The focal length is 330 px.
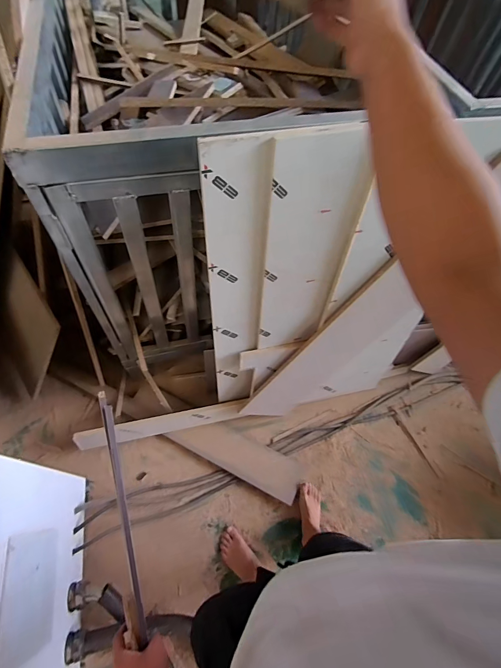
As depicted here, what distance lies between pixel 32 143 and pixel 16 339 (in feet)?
3.901

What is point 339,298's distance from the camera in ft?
3.465

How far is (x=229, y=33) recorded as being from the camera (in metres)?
1.270

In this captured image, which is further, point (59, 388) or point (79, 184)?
point (59, 388)

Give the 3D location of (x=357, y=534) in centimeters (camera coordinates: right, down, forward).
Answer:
(43.3, 81.2, 143.3)

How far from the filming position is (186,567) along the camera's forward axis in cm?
132.0

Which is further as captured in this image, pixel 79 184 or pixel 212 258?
pixel 212 258

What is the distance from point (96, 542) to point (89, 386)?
2.101 feet

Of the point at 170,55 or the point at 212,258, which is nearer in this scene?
the point at 212,258

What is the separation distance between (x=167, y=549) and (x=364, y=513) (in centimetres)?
81.4

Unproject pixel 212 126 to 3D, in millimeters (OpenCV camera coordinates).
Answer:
(-81, -433, 654)

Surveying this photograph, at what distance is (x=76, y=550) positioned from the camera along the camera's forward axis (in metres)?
1.177

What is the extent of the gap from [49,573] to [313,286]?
1.124m

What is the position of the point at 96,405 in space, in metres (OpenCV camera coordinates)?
(-0.737, 0.336, 1.555)

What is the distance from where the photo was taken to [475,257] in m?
0.267

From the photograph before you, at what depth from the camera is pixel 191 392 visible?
165.0cm

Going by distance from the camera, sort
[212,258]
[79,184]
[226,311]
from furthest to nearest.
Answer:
1. [226,311]
2. [212,258]
3. [79,184]

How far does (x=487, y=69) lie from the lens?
177.7 cm

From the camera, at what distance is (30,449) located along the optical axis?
4.716 ft

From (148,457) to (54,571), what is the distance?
51.3cm

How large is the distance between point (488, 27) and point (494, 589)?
247.1cm

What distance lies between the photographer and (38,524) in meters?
0.922

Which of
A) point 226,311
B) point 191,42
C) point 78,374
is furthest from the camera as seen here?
point 78,374
